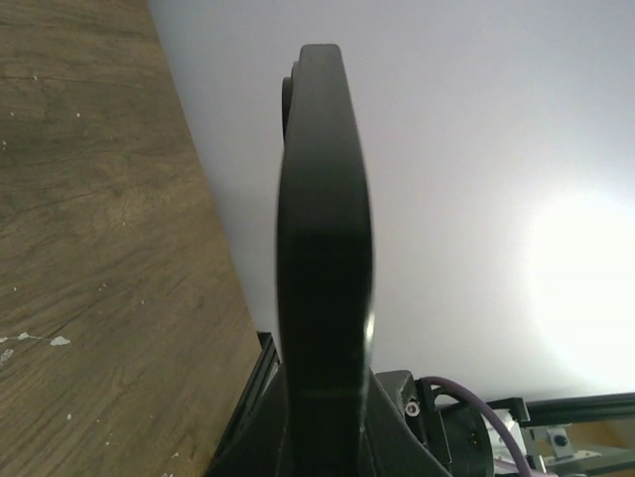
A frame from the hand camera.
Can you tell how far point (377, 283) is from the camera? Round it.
about 82 cm
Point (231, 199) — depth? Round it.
about 79 cm
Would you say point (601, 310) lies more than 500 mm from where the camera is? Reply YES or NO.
YES
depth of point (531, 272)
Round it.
about 78 cm
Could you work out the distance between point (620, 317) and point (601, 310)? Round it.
about 4 cm
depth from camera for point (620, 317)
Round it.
about 79 cm
